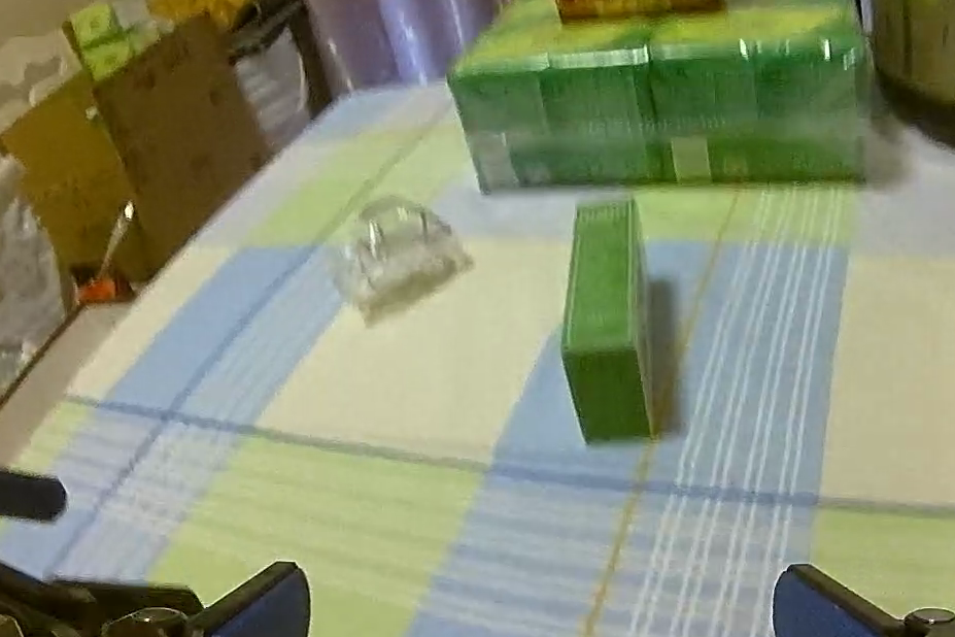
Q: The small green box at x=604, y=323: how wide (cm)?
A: 3.5 cm
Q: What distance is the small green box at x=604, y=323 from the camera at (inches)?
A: 12.4 in
